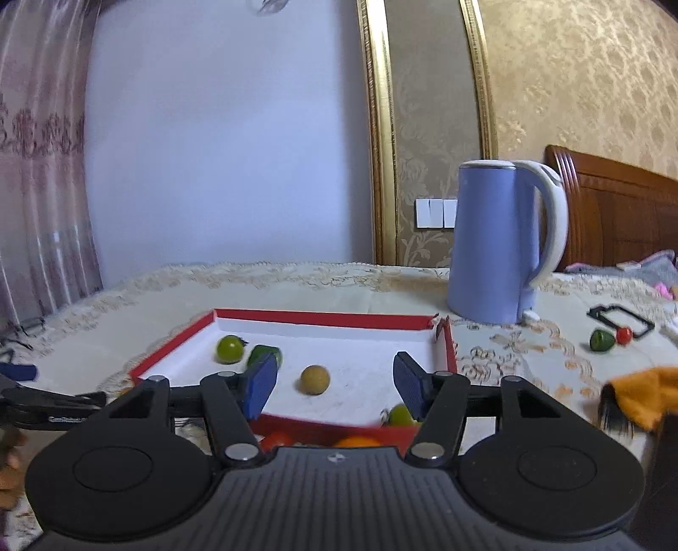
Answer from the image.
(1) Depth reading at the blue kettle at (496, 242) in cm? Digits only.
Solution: 39.1
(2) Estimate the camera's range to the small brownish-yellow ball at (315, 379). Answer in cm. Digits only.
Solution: 29.3
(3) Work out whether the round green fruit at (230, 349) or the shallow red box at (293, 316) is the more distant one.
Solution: shallow red box
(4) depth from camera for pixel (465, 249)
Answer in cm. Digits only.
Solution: 43.1
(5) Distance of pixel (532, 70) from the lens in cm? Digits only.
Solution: 79.0
